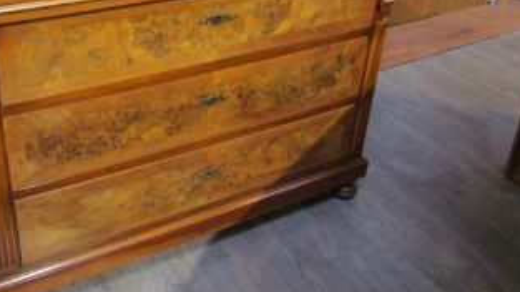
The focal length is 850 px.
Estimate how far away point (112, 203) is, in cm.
196.7
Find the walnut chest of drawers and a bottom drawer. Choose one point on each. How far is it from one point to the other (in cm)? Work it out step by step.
Walnut chest of drawers: at (160, 55), depth ≈ 184.7 cm
Bottom drawer: at (178, 186), depth ≈ 204.8 cm
Gap in the image plane ≈ 32.2 cm
Depth gap = 204.8 - 184.7 = 20.1 cm
Straight-line distance = √(gap in the image plane² + depth gap²) = √(32.2² + 20.1²) = 38.0 cm
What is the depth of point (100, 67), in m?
1.788
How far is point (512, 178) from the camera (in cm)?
260.4
